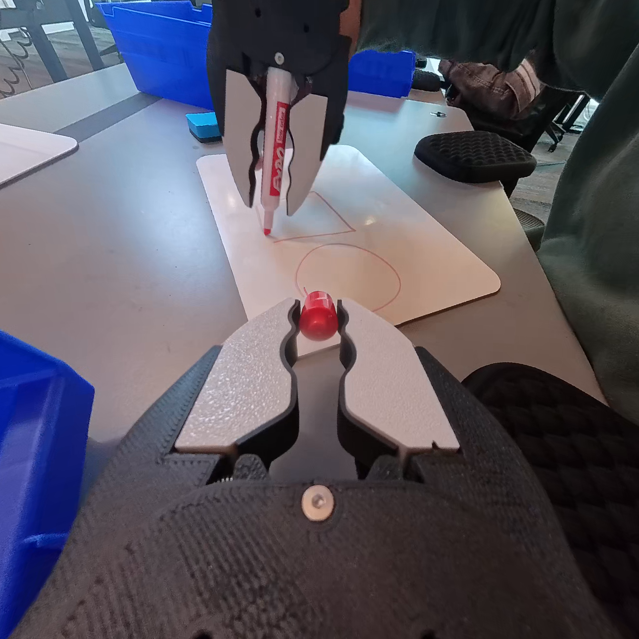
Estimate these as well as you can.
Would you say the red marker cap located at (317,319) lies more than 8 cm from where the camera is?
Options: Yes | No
Yes
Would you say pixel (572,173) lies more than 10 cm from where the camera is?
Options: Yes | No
Yes
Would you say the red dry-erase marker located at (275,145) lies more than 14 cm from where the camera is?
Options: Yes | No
Yes
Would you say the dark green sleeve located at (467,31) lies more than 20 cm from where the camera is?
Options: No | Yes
Yes
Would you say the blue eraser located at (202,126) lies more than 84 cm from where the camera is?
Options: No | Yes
No
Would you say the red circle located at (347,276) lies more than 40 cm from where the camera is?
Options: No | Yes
No
